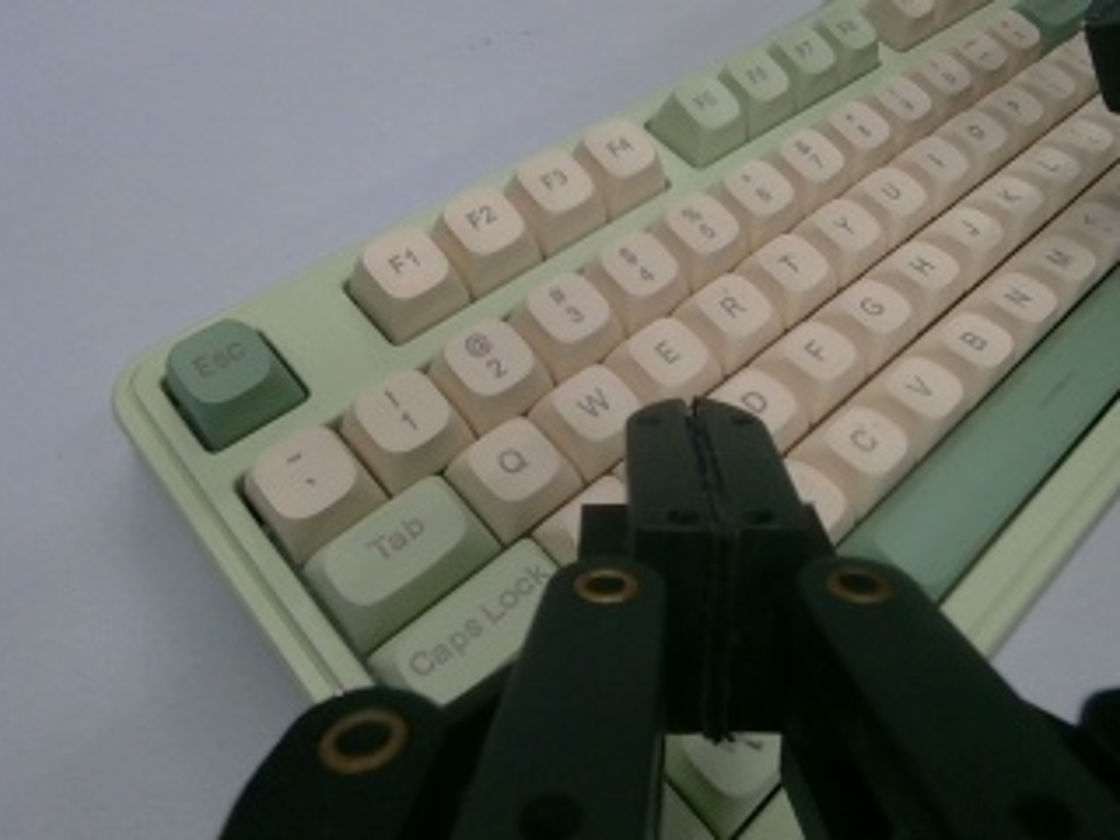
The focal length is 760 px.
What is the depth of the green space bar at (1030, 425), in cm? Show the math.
True span ≈ 1.8 cm
Edge pixels: (995, 390), (1062, 457)
Apparent span = √((1062 − 995)² + (457 − 390)²) = 95 px
Distance = focal length × true span ÷ apparent span = 760 × 1.8 ÷ 95 = 14.4 cm
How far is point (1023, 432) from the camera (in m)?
0.15
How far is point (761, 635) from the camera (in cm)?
7.7
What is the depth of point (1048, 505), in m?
0.14
